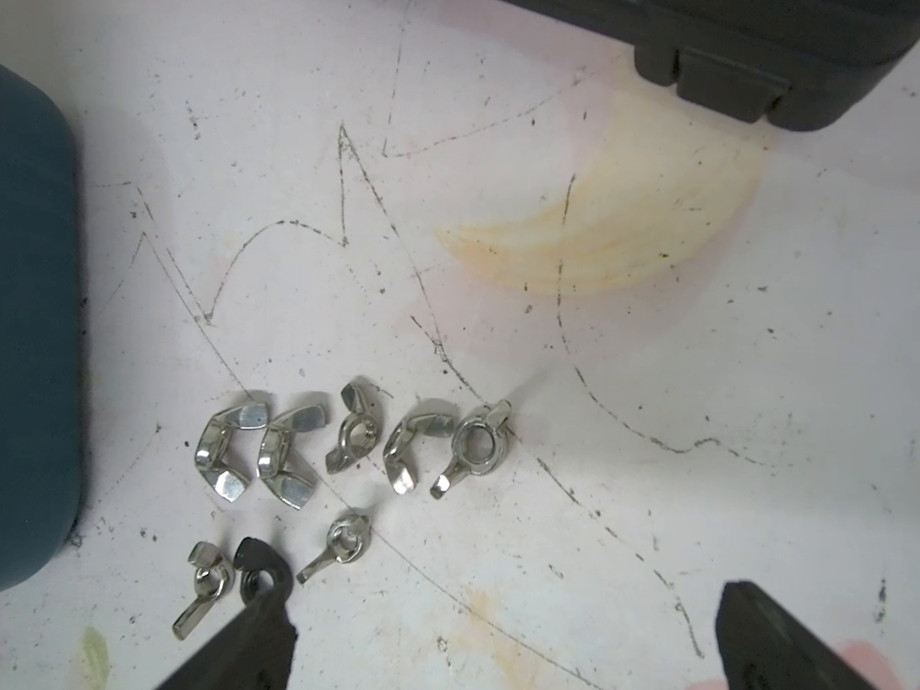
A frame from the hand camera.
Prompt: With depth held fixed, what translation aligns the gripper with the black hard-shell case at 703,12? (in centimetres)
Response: Right by 5.3 cm; up by 10.8 cm

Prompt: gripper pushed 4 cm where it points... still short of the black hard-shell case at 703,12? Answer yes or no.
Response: Yes

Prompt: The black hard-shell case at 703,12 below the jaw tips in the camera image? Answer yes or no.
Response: No

